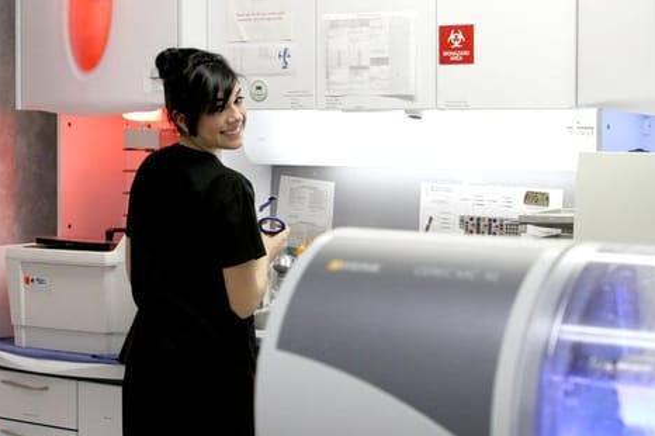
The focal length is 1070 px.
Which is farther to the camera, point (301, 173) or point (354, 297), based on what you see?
point (301, 173)

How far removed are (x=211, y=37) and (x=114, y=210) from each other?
82cm

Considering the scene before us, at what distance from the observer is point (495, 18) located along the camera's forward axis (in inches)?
108

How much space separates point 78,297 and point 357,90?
1004 mm

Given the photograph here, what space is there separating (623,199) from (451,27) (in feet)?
2.30

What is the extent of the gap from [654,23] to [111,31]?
1.61 meters

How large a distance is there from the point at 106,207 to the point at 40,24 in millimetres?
652

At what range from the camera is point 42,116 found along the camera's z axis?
3846 mm

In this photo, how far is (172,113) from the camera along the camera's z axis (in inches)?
95.6

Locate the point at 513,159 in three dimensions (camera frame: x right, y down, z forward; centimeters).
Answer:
(53, -17, 308)

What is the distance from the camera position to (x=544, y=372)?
0.85 metres

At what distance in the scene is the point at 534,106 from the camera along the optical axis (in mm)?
2727

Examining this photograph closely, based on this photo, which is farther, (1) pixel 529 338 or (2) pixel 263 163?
(2) pixel 263 163

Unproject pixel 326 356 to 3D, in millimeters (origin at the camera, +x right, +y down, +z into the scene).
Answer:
(-1, 117, 910)

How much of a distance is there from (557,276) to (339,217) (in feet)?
8.19

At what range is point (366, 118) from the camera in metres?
3.27

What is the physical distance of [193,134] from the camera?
2409 millimetres

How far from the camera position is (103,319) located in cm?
306

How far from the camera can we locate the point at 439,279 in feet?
2.98

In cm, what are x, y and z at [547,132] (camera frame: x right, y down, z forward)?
(61, -24, 300)

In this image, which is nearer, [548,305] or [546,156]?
[548,305]
